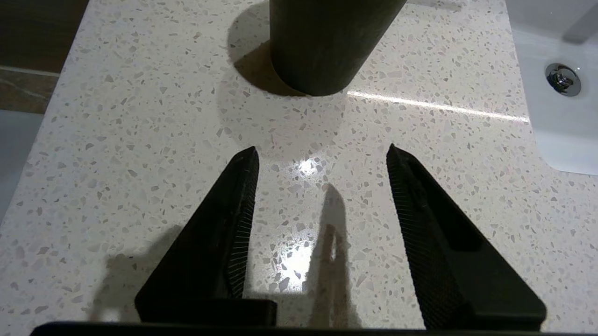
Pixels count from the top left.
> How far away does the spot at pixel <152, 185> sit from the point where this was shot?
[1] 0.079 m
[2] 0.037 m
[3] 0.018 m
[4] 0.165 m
4
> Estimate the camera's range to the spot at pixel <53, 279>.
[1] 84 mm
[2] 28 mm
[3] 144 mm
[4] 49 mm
3
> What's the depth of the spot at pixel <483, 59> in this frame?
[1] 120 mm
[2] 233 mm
2
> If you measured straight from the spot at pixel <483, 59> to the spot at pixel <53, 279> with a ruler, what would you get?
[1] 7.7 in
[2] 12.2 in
2
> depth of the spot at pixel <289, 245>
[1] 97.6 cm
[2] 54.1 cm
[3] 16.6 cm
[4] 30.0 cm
3
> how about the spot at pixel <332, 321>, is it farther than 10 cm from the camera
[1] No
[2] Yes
2
